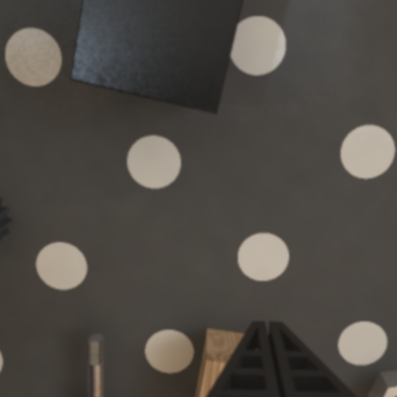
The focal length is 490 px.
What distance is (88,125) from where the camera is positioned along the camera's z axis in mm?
172

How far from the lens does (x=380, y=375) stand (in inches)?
7.55

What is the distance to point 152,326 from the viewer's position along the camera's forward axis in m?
0.191

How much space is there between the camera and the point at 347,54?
16.2 cm

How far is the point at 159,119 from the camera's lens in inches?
6.72

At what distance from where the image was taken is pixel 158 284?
0.612 ft

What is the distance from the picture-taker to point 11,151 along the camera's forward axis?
0.176 m

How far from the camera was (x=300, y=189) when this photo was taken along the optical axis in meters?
0.175

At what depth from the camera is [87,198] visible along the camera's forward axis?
0.588 ft
